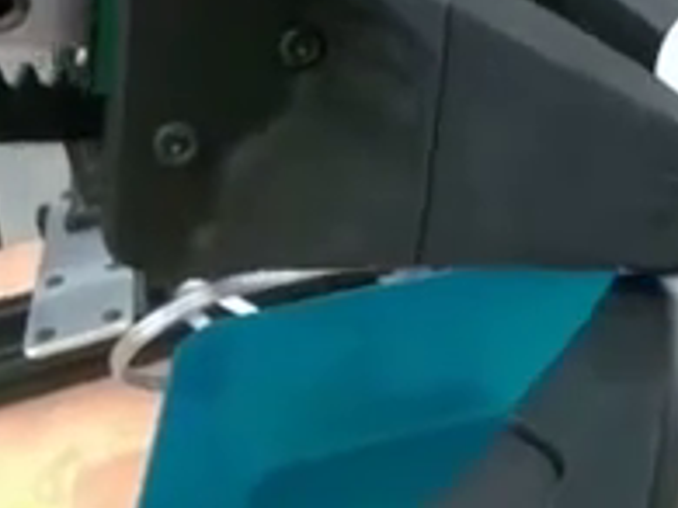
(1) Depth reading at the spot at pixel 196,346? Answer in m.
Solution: About 0.447 m
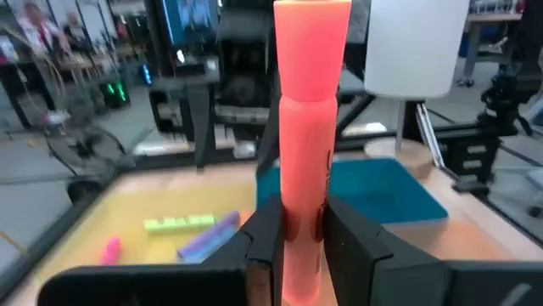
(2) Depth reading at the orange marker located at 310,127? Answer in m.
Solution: About 0.075 m
